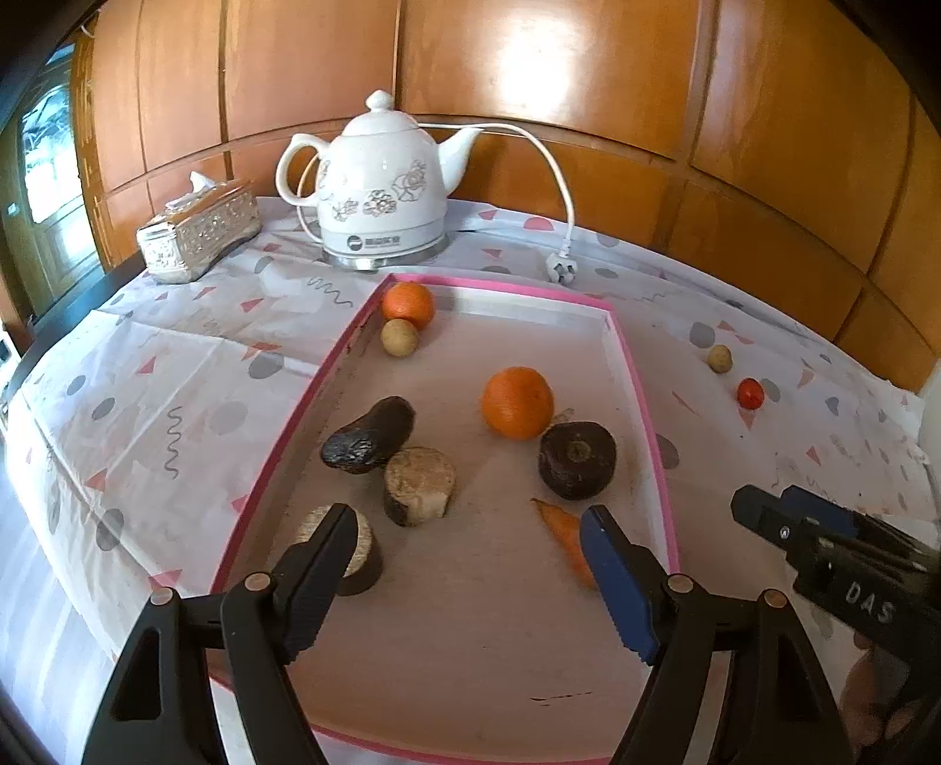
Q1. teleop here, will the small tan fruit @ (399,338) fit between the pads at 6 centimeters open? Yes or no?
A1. Yes.

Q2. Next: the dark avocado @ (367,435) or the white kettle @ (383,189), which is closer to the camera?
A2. The dark avocado.

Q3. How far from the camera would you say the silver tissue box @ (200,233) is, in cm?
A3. ~33.3 centimeters.

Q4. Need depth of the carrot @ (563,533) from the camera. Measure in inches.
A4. ~6.1 inches.

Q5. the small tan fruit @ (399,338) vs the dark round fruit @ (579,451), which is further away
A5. The small tan fruit.

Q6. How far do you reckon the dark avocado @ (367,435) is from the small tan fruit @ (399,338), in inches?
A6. ~3.8 inches.

